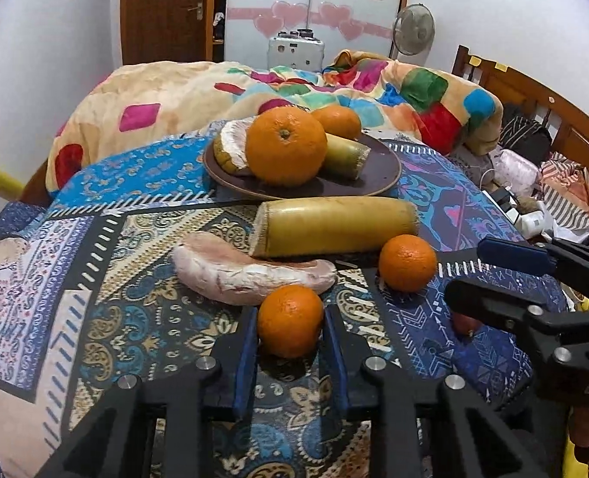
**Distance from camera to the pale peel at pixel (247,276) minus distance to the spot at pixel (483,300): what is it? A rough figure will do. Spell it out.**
Three centimetres.

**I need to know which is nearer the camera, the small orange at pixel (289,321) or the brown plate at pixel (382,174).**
The small orange.

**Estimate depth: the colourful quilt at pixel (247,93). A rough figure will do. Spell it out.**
Forty-eight centimetres.

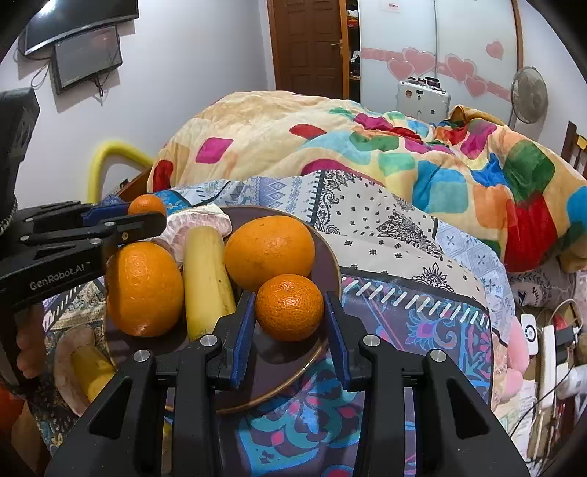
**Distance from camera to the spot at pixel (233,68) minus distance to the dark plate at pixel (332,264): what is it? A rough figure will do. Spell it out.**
One hundred forty-three centimetres.

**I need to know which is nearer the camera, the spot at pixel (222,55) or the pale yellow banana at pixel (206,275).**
The pale yellow banana at pixel (206,275).

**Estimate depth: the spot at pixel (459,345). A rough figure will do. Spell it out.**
Twelve centimetres.

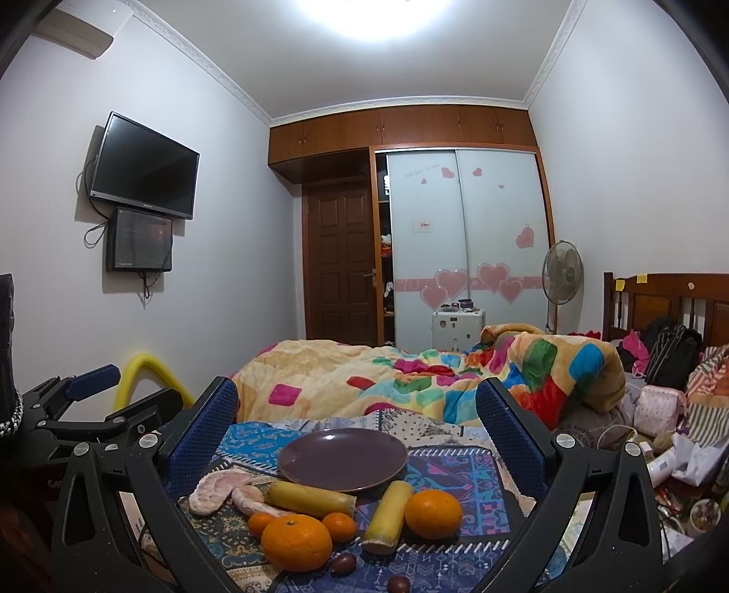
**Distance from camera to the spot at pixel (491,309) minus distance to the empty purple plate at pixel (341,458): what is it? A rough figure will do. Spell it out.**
One hundred sixty-seven centimetres.

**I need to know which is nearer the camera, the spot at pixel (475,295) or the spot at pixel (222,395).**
The spot at pixel (222,395).

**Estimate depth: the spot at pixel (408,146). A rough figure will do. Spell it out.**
Two hundred thirteen centimetres.

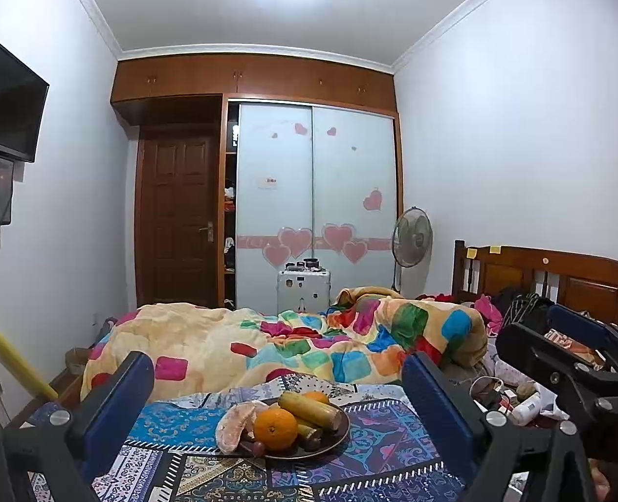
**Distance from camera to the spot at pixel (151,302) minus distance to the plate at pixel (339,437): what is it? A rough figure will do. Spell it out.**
Two hundred twenty-five centimetres.

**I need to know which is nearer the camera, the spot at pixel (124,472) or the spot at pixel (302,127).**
The spot at pixel (124,472).

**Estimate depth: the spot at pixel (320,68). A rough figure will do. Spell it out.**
Two hundred thirty-four centimetres.

